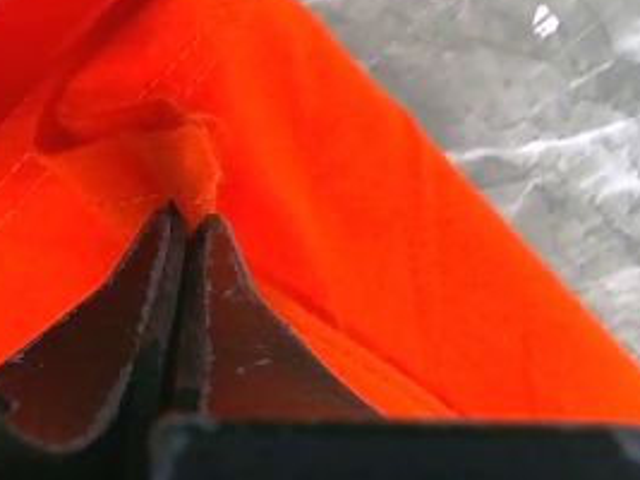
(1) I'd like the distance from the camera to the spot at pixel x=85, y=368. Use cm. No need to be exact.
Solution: Around 9 cm.
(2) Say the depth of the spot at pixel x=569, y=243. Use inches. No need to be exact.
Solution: That's 10 in.
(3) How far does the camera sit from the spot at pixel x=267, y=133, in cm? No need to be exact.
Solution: I'd estimate 21 cm.
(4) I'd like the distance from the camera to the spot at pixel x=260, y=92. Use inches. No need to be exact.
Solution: Approximately 8 in.
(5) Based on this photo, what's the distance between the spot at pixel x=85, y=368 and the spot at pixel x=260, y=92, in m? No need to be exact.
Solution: ~0.13 m
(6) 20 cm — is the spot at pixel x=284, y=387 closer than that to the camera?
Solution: yes
